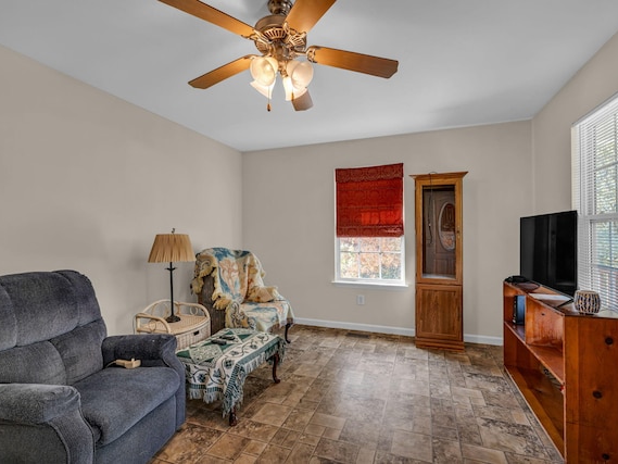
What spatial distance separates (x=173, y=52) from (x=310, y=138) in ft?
7.01

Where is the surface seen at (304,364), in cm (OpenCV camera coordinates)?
(-4, 135, 310)

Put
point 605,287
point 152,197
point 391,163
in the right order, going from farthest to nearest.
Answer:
point 391,163 > point 152,197 > point 605,287

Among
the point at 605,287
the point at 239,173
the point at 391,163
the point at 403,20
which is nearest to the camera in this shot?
the point at 403,20

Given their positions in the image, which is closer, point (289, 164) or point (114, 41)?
point (114, 41)

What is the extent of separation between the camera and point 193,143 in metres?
3.76

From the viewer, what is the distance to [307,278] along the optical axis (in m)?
4.37

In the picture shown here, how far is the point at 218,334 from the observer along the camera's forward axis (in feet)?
8.99

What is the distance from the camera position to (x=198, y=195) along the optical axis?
3.83 m

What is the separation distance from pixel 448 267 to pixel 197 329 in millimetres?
2760

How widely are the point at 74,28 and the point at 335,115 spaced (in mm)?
2172

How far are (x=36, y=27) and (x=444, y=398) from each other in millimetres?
3842

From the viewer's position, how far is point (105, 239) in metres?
2.74

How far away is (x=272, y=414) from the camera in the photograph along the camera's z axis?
2.27m

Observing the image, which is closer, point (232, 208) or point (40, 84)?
point (40, 84)

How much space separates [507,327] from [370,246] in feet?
5.86

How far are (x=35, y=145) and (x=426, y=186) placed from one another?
140 inches

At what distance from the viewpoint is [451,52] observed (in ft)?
6.84

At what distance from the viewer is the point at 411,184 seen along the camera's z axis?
3.80m

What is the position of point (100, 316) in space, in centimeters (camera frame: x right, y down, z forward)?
(-147, 60, 218)

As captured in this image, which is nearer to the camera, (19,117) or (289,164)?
(19,117)

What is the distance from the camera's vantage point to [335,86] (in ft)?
8.49

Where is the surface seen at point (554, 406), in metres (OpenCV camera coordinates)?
(1.84, 1.31, 2.21)
